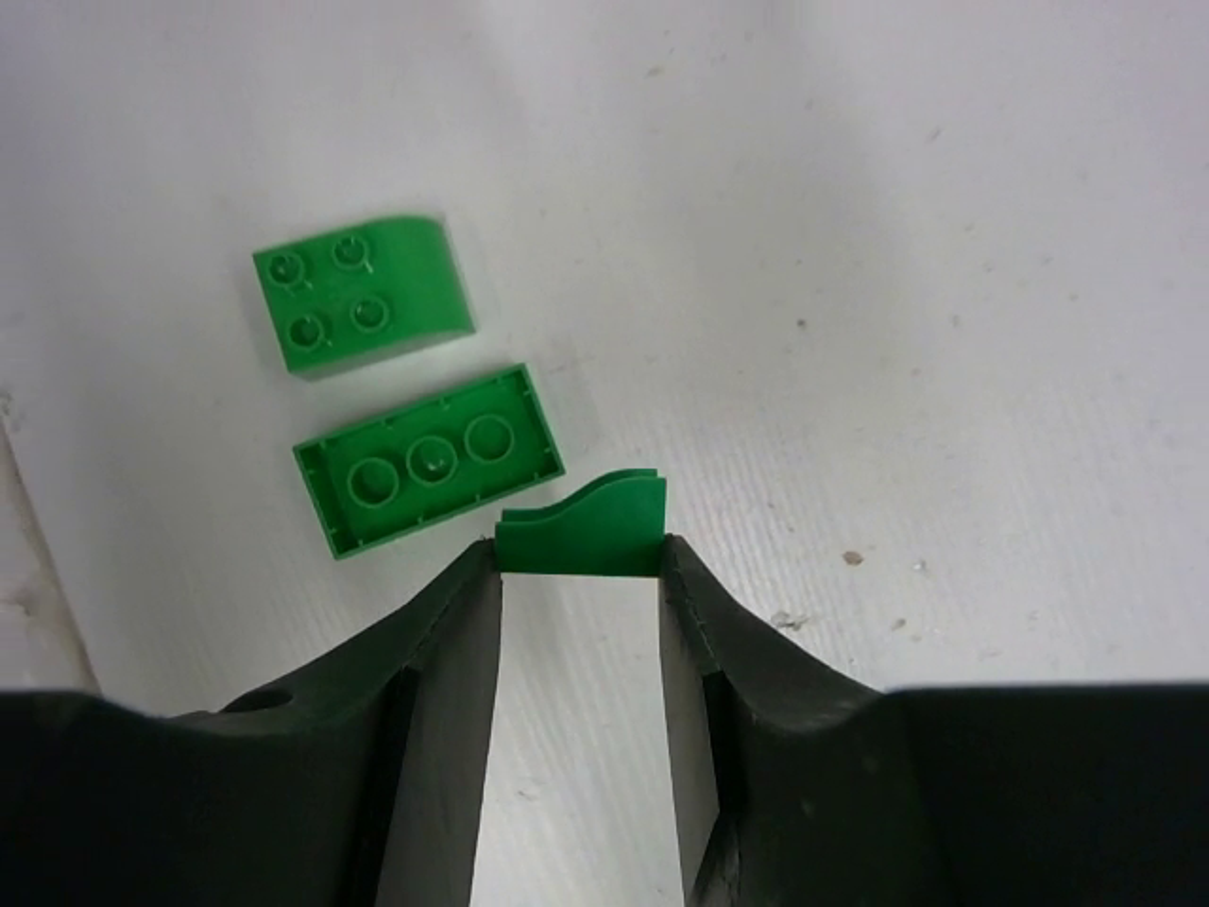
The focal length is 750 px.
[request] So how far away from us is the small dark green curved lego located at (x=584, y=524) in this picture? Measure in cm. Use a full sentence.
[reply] The distance from the camera to the small dark green curved lego located at (x=584, y=524) is 13.6 cm.
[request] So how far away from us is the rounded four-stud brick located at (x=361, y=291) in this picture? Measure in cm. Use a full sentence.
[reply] The distance from the camera to the rounded four-stud brick located at (x=361, y=291) is 18.6 cm.
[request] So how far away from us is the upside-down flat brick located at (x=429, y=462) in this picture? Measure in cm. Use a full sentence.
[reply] The distance from the camera to the upside-down flat brick located at (x=429, y=462) is 19.6 cm.
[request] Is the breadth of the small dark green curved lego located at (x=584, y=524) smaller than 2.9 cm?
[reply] yes
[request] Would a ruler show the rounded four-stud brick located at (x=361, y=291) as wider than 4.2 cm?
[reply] no
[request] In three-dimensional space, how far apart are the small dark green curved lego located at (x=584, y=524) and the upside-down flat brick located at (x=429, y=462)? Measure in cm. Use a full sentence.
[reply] A straight line from the small dark green curved lego located at (x=584, y=524) to the upside-down flat brick located at (x=429, y=462) would be 7.4 cm long.
